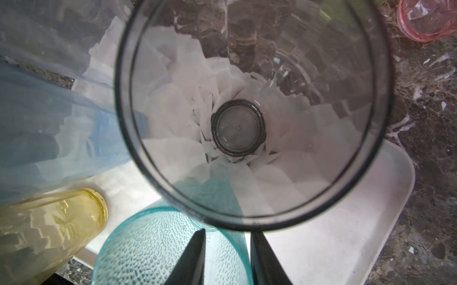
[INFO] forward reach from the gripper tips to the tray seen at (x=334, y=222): 0.066 m
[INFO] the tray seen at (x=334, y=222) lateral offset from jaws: 0.125 m to the right
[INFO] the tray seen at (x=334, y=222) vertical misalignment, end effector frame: 0.067 m down
